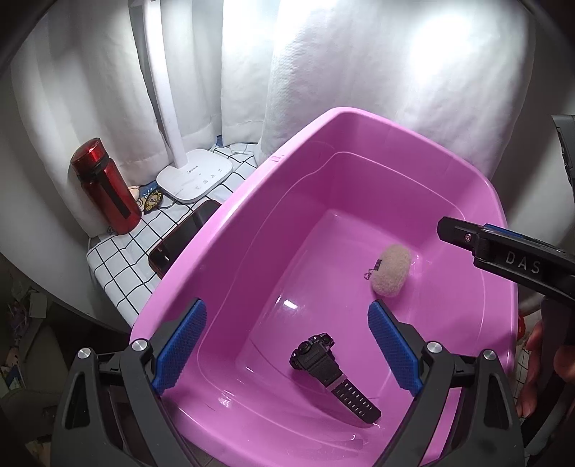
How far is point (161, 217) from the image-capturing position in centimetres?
36.4

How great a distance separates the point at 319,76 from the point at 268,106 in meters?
0.09

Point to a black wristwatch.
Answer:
[316, 355]

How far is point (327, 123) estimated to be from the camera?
21.7 centimetres

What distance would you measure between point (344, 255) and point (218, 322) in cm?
22.7

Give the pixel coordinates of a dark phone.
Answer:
[183,240]

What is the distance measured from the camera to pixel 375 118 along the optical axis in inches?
9.44

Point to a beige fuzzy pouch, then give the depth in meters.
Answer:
[391,273], 0.267 meters

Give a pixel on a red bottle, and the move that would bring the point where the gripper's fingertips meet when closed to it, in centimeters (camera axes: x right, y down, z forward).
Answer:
[104,194], offset (-29.4, -10.9, 12.6)

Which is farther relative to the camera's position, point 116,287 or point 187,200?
point 187,200

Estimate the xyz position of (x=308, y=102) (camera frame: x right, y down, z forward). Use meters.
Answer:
(0.028, -0.189, 0.260)

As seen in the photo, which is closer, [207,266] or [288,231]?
[207,266]

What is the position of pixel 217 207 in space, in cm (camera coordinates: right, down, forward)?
(-12.7, -5.9, 37.7)

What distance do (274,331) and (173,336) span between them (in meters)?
0.21

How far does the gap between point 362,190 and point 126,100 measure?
1.406ft

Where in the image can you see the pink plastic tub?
[222, 230]

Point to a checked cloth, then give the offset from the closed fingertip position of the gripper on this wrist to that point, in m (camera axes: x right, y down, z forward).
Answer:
(118, 266), offset (-0.291, 0.009, 0.165)

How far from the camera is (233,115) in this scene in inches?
16.05

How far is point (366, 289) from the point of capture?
308 millimetres

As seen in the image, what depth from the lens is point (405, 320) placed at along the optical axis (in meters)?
0.28

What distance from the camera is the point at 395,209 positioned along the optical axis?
320mm

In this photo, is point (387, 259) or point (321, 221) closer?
point (387, 259)

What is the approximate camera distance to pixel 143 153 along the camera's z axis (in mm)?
347
